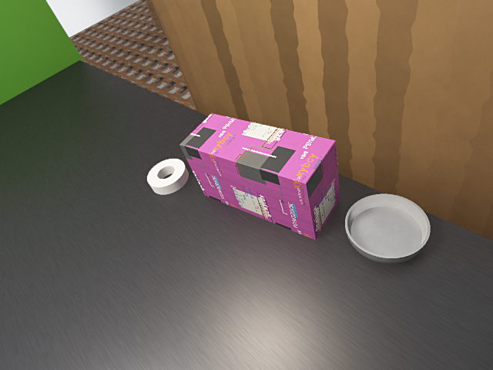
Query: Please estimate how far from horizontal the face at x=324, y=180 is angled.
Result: 90°
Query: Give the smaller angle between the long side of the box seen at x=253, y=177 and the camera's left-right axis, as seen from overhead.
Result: 35°
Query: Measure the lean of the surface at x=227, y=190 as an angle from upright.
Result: 0°
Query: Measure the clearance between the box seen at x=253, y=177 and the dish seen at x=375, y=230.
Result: 1.0 inches
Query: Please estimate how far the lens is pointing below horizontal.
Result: 44°
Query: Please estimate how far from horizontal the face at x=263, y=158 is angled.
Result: 0°
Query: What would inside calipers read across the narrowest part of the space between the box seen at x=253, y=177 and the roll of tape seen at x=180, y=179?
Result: 2.1 inches
